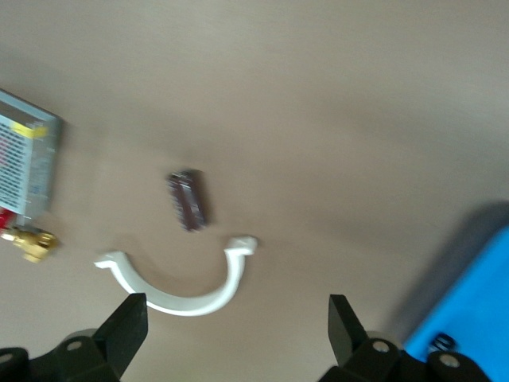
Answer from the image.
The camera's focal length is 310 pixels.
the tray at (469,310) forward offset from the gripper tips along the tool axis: 17 cm.
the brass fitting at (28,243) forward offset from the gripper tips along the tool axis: 22 cm.
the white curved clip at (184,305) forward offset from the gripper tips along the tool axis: 22 cm.
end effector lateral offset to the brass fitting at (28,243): Left 28 cm.
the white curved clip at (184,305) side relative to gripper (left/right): Left.
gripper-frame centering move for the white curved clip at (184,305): Left 8 cm, then down 10 cm.
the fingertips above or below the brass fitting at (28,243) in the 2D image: Below.
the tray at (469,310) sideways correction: Right 25 cm.
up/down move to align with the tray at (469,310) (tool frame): Down 8 cm.
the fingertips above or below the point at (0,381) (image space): Above.
